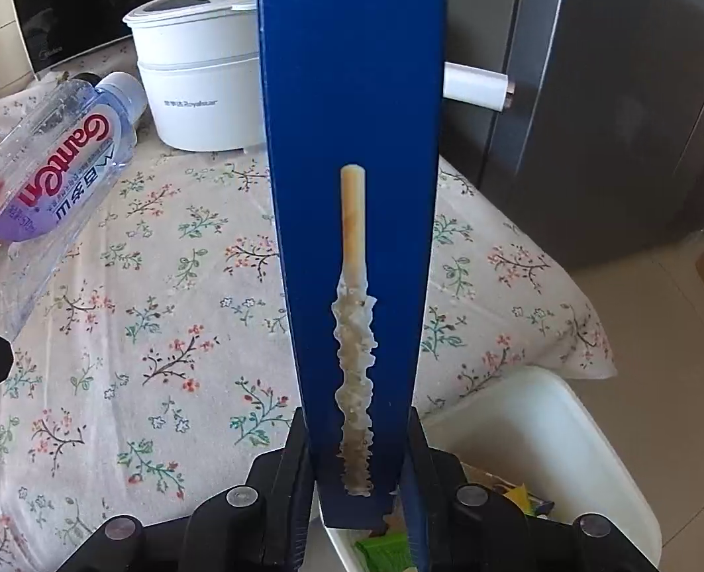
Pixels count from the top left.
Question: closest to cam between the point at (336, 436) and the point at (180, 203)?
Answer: point at (336, 436)

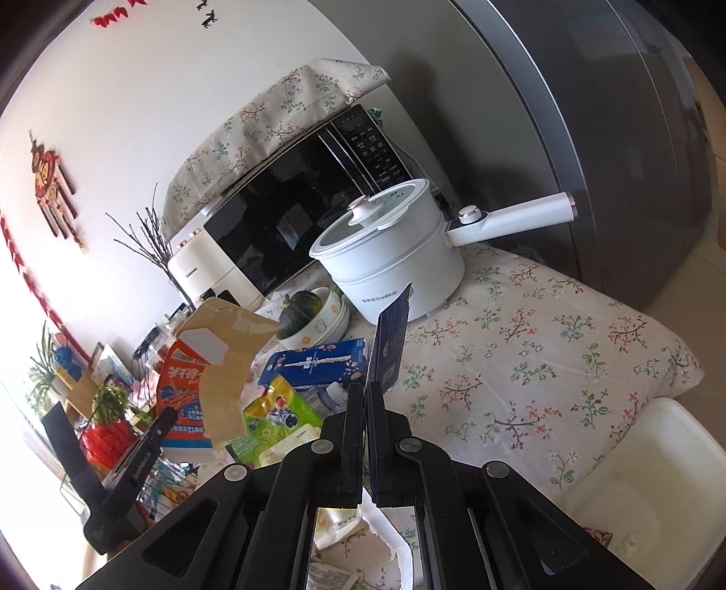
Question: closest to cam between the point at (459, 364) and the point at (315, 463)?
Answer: point at (315, 463)

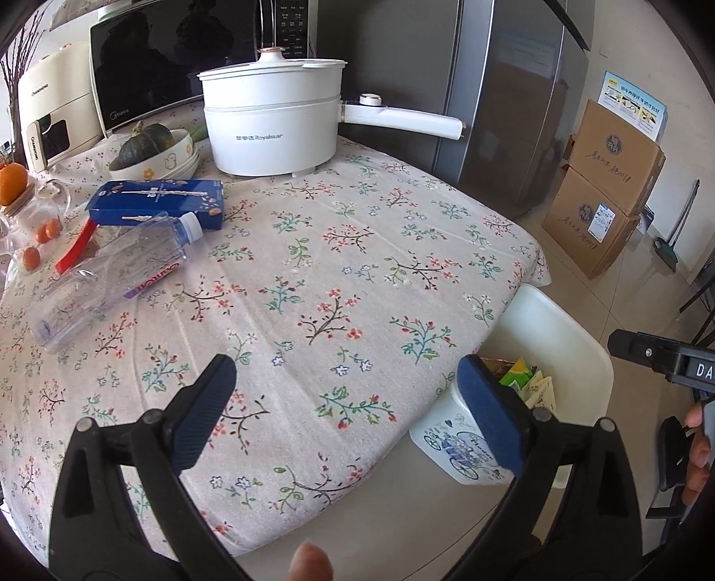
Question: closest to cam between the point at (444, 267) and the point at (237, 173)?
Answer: point at (444, 267)

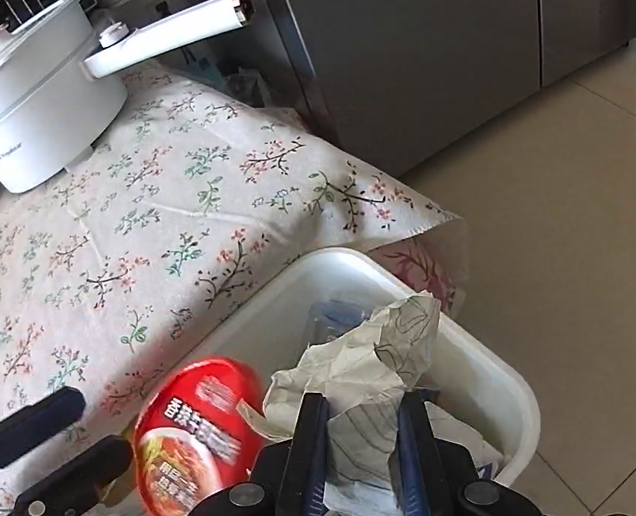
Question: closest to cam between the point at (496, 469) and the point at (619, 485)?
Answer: point at (496, 469)

